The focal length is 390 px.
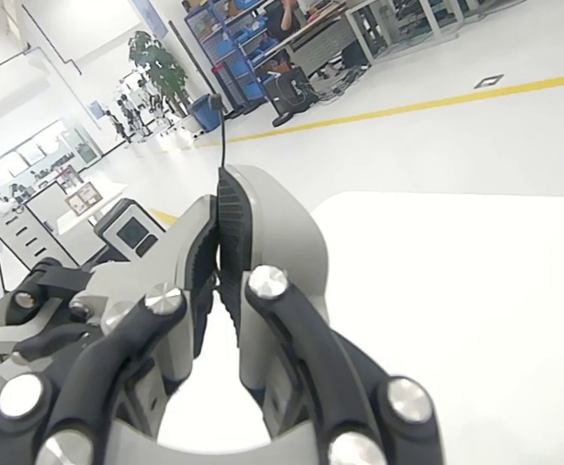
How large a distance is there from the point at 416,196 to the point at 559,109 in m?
1.740

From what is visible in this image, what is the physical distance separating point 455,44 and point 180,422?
12.003 feet

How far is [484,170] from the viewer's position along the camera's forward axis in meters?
1.876

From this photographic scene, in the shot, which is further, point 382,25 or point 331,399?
point 382,25

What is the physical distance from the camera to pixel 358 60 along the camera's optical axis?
13.977 feet

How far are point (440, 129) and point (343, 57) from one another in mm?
2357

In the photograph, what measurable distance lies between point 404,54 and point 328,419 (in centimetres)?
430.5

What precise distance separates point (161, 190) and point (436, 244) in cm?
415.9

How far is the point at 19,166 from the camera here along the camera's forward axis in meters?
5.602

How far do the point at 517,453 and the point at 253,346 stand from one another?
0.327m

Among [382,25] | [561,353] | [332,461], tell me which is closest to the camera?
[332,461]

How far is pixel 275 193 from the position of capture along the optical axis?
10.9cm

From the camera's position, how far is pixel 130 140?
5.988 metres

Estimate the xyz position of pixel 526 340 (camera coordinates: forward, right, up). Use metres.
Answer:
(0.398, 0.208, -0.090)

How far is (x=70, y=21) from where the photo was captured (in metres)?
5.699

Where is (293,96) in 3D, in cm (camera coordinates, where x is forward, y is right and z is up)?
(417.6, 10.0, 150.8)

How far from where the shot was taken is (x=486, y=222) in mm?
534

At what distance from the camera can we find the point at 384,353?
45.2 centimetres

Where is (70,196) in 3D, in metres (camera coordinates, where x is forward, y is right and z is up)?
(2.581, -1.544, 0.264)

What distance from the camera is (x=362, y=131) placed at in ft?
9.523

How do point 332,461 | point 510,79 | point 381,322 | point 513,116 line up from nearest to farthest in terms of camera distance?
point 332,461
point 381,322
point 513,116
point 510,79

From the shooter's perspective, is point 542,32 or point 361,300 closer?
point 361,300

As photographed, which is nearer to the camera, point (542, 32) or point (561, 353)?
point (561, 353)
